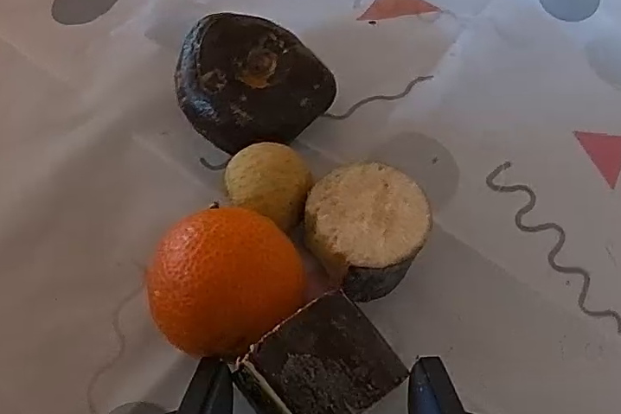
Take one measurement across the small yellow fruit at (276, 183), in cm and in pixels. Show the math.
True size ≈ 2.4 cm
Edges: (230, 160), (305, 198)
Size in the image = sqrt((305 - 230)^2 + (198 - 160)^2) = 84 px
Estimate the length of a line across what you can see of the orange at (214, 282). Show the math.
True size ≈ 3.8 cm
Edges: (157, 327), (282, 231)
Size in the image = sqrt((282 - 157)^2 + (327 - 231)^2) = 158 px
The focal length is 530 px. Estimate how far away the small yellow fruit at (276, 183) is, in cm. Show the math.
Distance from the camera = focal length * true size / size in the image = 530 * 2.4 / 84 = 15.1 cm
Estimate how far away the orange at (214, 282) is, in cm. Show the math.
Distance from the camera = focal length * true size / size in the image = 530 * 3.8 / 158 = 12.7 cm
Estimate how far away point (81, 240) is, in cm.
15.5
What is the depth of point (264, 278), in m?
0.120
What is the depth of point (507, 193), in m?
0.171
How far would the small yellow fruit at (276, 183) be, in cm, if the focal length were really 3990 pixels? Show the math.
Distance from the camera = focal length * true size / size in the image = 3990 * 2.4 / 84 = 114.0 cm
